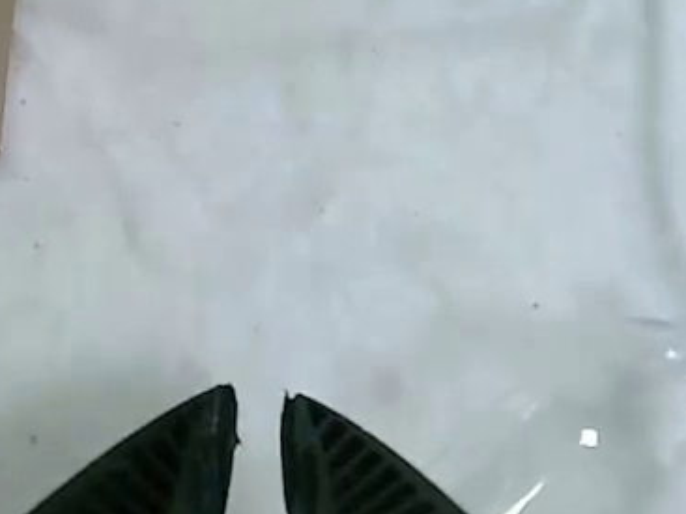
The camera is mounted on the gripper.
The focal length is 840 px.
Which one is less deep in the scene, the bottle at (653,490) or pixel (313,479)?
Pixel (313,479) is nearer.

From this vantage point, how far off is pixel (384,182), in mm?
Depth: 212 millimeters.

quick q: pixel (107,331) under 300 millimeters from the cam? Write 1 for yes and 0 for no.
1

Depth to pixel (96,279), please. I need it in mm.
190 millimeters from the camera.

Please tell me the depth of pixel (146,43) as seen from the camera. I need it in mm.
216 millimeters.

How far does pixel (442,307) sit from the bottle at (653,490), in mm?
My estimate is 62 millimeters.

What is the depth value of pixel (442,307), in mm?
It's about 201 millimeters away.

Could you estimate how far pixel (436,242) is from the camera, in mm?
208 millimeters.

